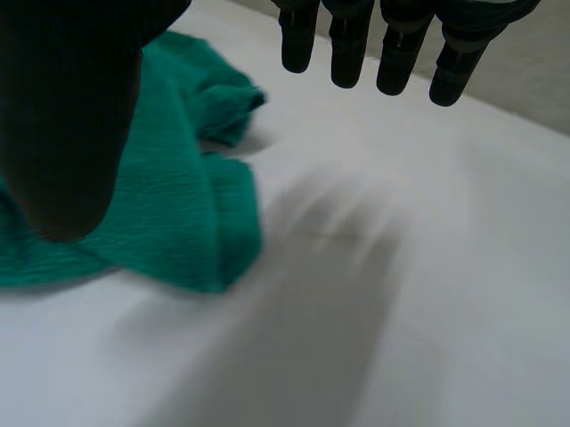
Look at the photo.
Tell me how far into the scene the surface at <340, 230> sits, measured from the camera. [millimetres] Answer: 237
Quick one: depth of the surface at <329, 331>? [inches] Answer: 7.0
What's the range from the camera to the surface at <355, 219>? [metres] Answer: 0.251
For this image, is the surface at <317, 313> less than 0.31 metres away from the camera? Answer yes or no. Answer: Yes.
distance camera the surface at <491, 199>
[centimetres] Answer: 31.8
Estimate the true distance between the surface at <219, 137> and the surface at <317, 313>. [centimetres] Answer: 16.9
